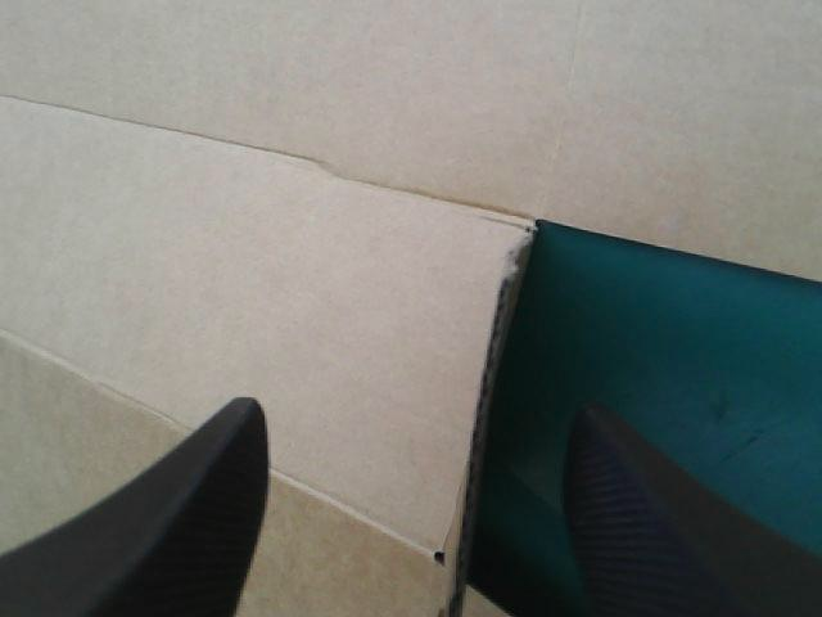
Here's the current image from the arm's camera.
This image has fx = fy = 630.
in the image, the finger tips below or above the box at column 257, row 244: Below
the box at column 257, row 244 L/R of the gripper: Left
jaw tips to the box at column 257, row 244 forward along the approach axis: 0.129 m
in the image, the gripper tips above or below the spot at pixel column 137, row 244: Below
